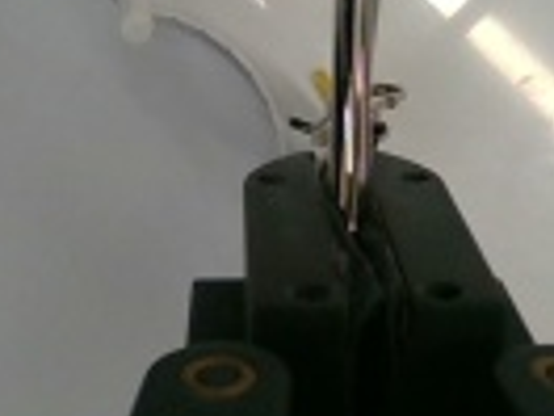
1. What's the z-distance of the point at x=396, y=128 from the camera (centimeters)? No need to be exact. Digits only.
30
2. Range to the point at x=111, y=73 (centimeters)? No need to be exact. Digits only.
31
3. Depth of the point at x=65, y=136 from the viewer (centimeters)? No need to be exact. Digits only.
31
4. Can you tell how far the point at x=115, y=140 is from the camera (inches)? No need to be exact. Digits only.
12
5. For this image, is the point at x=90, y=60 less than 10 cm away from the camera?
No.
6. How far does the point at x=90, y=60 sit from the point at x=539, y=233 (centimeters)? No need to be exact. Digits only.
16
